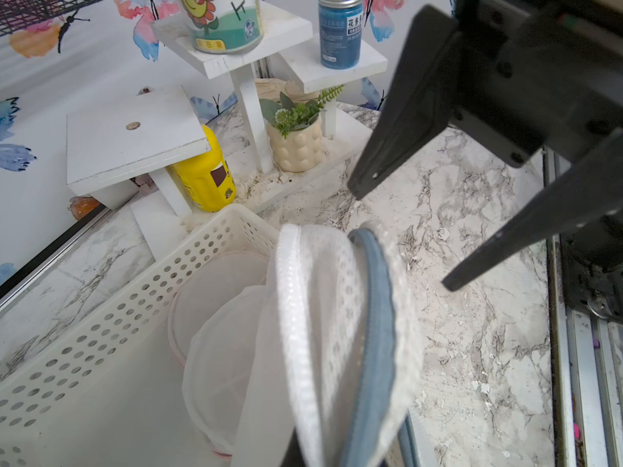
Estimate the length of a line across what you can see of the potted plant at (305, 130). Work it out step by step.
Actual size ≈ 11.6 cm
Edge pixels: (302, 102), (310, 168)
Size in pixels = √((310 − 302)² + (168 − 102)²) = 66 px
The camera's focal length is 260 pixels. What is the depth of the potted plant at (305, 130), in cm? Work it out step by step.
Depth = focal length × actual size / size in pixels = 260 × 11.6 / 66 = 45.7 cm
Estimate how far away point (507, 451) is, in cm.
28.1
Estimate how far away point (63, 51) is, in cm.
38.7
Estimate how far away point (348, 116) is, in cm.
60.4
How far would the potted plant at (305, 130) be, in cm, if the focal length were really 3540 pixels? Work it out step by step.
Depth = focal length × actual size / size in pixels = 3540 × 11.6 / 66 = 622.2 cm
